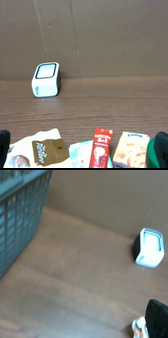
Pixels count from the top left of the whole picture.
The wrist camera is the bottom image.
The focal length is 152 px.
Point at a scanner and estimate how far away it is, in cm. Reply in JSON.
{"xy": [150, 247], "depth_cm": 56.0}
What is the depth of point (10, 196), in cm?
24.8
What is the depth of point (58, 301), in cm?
40.8
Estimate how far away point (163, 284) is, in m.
0.535
